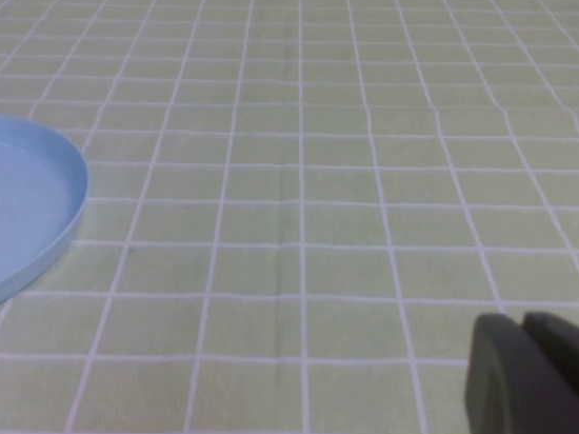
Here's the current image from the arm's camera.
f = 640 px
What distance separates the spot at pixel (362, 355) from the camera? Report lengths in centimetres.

30.0 cm

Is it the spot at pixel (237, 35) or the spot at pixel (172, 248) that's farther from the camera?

the spot at pixel (237, 35)

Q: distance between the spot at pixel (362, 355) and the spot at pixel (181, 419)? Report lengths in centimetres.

8.9 cm

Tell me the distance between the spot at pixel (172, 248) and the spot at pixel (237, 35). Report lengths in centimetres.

30.7 cm

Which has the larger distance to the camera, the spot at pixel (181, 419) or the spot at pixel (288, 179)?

the spot at pixel (288, 179)

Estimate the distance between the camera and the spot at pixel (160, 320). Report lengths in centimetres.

31.5 cm

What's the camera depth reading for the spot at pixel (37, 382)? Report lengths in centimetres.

28.4 cm

